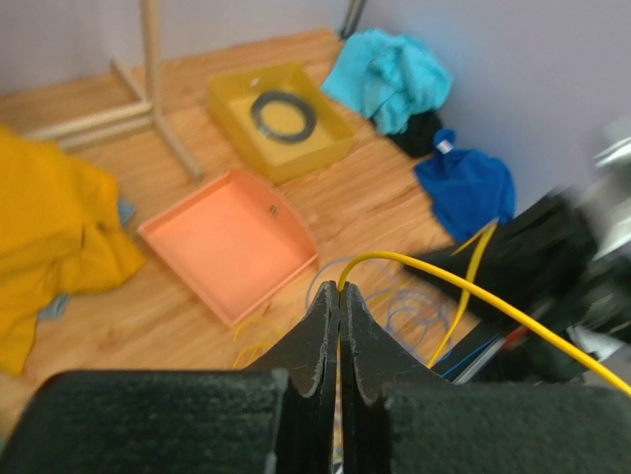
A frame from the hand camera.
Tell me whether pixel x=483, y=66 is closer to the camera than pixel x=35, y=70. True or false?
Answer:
False
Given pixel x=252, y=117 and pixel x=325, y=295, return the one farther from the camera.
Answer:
Comparing how far pixel x=252, y=117 and pixel x=325, y=295 are from the camera, the farther is pixel x=252, y=117.
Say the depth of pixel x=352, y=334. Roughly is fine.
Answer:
Seen from the camera, pixel x=352, y=334 lies at a depth of 0.09 metres.
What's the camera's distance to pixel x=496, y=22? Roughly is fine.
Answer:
From the lens, pixel x=496, y=22 is about 0.73 metres away.
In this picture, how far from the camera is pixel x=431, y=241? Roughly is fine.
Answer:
Pixel x=431, y=241 is at a depth of 0.74 metres.
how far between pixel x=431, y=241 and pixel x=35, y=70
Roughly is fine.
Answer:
The direct distance between pixel x=431, y=241 and pixel x=35, y=70 works out to 0.68 metres.
